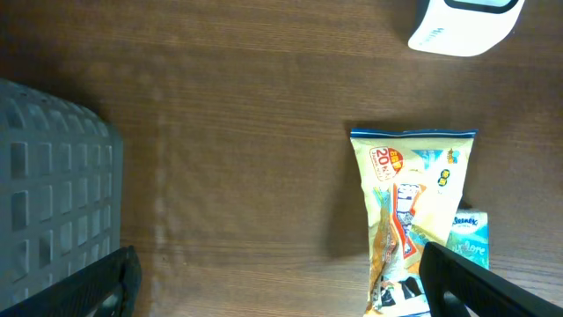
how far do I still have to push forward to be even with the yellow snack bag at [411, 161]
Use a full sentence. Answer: The along-axis distance from the fingertips to the yellow snack bag at [411, 161] works out to 21.7 centimeters.
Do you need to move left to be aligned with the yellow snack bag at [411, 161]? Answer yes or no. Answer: No
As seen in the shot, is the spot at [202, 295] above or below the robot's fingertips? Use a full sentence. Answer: In the shot, the spot at [202, 295] is below the robot's fingertips.
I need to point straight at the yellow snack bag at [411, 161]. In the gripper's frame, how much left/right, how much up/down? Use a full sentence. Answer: The sideways and vertical offset from the gripper's axis to the yellow snack bag at [411, 161] is 14.5 centimeters to the right and 7.2 centimeters down.
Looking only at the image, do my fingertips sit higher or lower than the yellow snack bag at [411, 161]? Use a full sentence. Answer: The fingertips are lower in the image.
